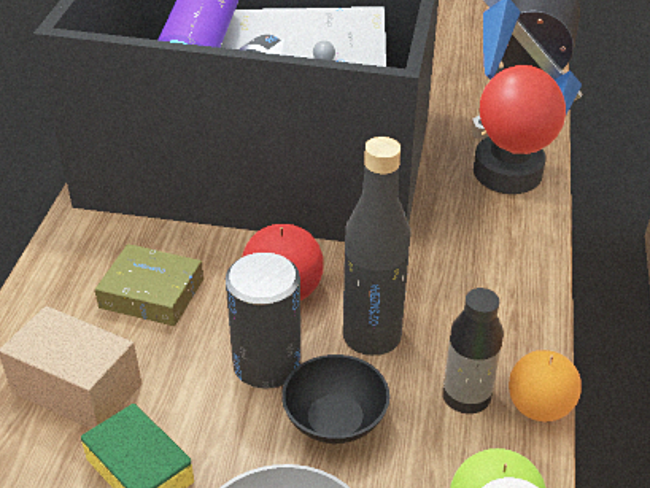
- Less than 48 centimeters from the camera: is that where the sponge seen at (x=137, y=460) is?
a) No
b) Yes
- a
- The box seen at (x=150, y=285) nearer to the lens than the can seen at (x=264, y=318)?
a) Yes
b) No
- b
- What is the distance between the camera and pixel (x=509, y=463)?
a) 76.4 centimeters
b) 39.6 centimeters
- a
- Relative to the camera, is pixel (x=153, y=264) nearer than pixel (x=553, y=161)?
a) No
b) Yes
- b
- camera to pixel (x=30, y=207) distance pls
a) 116.0 centimeters
b) 239.8 centimeters
- b
- Tell me the distance between the camera and pixel (x=137, y=315).
a) 428.9 centimeters
b) 98.4 centimeters
c) 205.5 centimeters
d) 895.3 centimeters
- b
- How far is the box seen at (x=150, y=285) to the can seen at (x=264, y=318)?
a) 37.6 centimeters
b) 8.9 centimeters
c) 4.3 centimeters
d) 18.3 centimeters
- d
